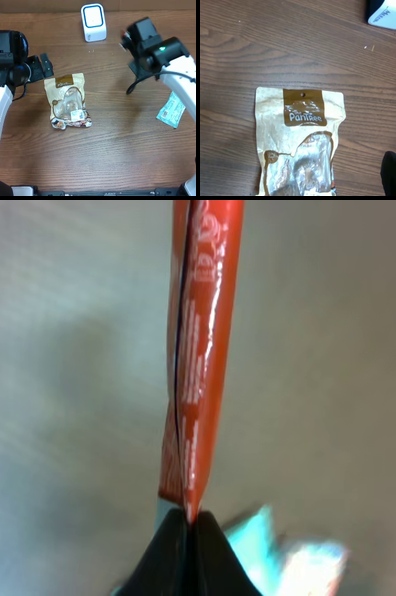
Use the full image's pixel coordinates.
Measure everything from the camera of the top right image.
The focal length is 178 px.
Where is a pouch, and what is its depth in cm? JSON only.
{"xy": [298, 135], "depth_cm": 27.2}
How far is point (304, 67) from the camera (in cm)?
30.7
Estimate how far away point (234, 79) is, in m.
0.280
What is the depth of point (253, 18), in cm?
29.1
